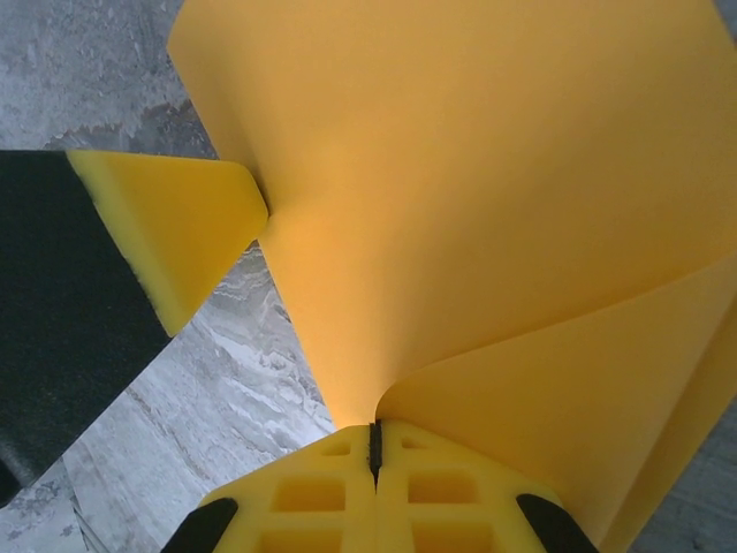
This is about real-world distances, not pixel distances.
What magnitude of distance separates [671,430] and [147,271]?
84 millimetres

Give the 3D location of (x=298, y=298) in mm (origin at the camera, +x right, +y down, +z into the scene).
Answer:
(-17, 5, 109)

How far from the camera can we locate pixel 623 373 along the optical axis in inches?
2.38

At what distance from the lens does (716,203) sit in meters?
0.05

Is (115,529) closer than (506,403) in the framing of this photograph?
No

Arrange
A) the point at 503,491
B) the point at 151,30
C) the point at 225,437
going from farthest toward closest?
1. the point at 225,437
2. the point at 151,30
3. the point at 503,491

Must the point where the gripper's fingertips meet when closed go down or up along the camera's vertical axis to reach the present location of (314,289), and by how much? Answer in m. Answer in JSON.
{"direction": "up", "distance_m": 0.032}

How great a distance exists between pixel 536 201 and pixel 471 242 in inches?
0.50

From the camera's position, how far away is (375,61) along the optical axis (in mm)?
76

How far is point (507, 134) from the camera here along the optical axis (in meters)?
0.06

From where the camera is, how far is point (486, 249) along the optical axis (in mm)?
71

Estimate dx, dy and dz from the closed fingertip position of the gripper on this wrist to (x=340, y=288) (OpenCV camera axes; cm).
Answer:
(-0.8, -3.3, 0.4)

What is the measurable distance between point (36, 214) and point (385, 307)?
0.06 metres

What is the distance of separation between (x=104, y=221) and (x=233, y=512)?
0.05 m

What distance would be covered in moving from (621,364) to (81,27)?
7.66 inches

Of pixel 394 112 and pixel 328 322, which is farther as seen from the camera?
pixel 328 322

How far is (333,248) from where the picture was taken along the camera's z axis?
0.315ft

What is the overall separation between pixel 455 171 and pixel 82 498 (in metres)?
0.58

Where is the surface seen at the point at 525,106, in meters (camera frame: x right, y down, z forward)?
(0.021, -0.023, 0.061)

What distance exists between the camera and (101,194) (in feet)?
0.24

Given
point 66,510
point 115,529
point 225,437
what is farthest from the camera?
point 66,510

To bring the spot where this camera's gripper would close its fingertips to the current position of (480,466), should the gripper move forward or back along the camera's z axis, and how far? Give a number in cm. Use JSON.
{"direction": "back", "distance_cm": 2.2}

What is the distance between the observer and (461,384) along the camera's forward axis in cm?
8.0

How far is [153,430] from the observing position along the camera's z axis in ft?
0.74

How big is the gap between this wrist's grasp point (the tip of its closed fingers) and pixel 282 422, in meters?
0.05

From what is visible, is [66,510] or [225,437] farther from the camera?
[66,510]

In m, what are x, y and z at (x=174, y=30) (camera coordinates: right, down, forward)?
(-0.051, -0.064, 0.115)
